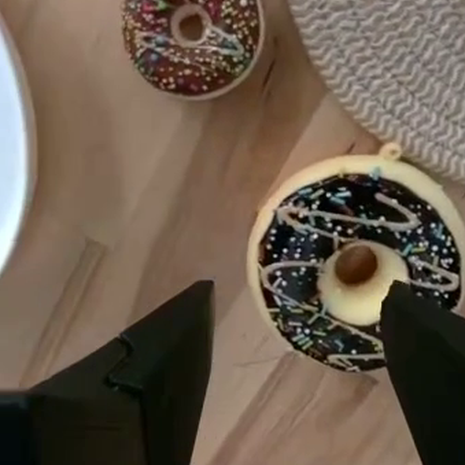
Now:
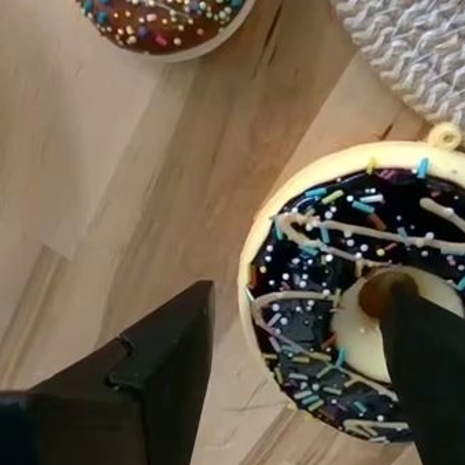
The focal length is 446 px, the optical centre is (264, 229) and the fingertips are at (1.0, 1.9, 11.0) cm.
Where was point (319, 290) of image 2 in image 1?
[308, 260]
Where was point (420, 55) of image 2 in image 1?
[372, 96]
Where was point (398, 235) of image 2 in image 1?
[361, 219]
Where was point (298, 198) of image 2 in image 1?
[293, 195]
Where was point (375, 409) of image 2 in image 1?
[349, 344]
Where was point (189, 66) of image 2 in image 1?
[207, 102]
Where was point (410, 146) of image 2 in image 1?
[368, 158]
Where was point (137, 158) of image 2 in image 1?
[167, 170]
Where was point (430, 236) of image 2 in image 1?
[382, 219]
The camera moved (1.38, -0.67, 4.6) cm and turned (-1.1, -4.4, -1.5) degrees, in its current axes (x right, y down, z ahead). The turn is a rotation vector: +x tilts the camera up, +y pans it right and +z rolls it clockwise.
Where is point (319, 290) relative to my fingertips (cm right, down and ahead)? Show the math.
Same point in image 1: (308, 260)
Lens distortion: small
With the camera's turn undone = (308, 260) rotated by (1.1, 4.4, 1.5) degrees = (342, 253)
Parallax in y = 253 - 290 = -37 px
Pixels from centre = 253 - 229 = 24 px
Depth = (focal length · move down - pixels from centre · move ahead) / parallax = (446 · (-0.67) - 24 · 4.6) / (-37) = (-298.82 - 110.4) / (-37) = -409.22 / (-37) = 11.1 cm
Right of the camera = (x - centre x) · depth / focal length = (319 - 264) · 11.1 / 446 = 1.4 cm
Down from the camera = (y - centre y) · depth / focal length = (290 - 229) · 11.1 / 446 = 1.5 cm
From the fingertips = (right, down, depth) - fingertips = (1.4, 1.5, 11.1) - (1.0, 1.9, 11.0) = (0.4, -0.4, 0.1) cm
Between the fingers? yes
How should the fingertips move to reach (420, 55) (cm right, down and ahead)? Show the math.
Same point in image 1: (372, 96)
Lens distortion: small
With the camera's turn undone = (372, 96) rotated by (1.1, 4.4, 1.5) degrees = (413, 87)
Parallax in y = 87 - 55 = 32 px
Pixels from centre = 87 - 229 = -142 px
Depth = (focal length · move down - pixels from centre · move ahead) / parallax = (446 · (-0.67) - (-142) · 4.6) / 32 = (-298.82 - (-653.2)) / 32 = 354.38 / 32 = 11.1 cm
Right of the camera = (x - centre x) · depth / focal length = (420 - 264) · 11.1 / 446 = 3.9 cm
Down from the camera = (y - centre y) · depth / focal length = (55 - 229) · 11.1 / 446 = -4.3 cm
From the fingertips = (right, down, depth) - fingertips = (3.9, -4.3, 11.1) - (1.0, 1.9, 11.0) = (2.9, -6.2, 0.1) cm
Between the fingers? no
